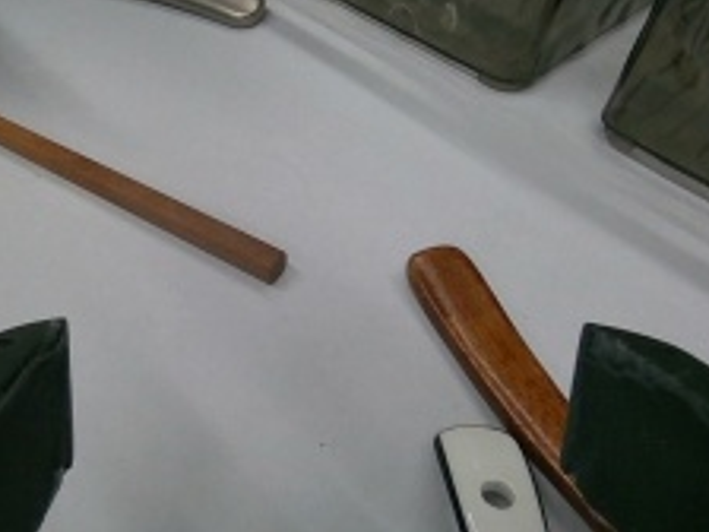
In camera coordinates, point (223,473) has a depth of 136 mm.
Between point (564,194) and point (659,235), the distance is 26 mm.
Comparing point (659,235) and point (470,460), the smaller distance from the camera belongs to point (470,460).
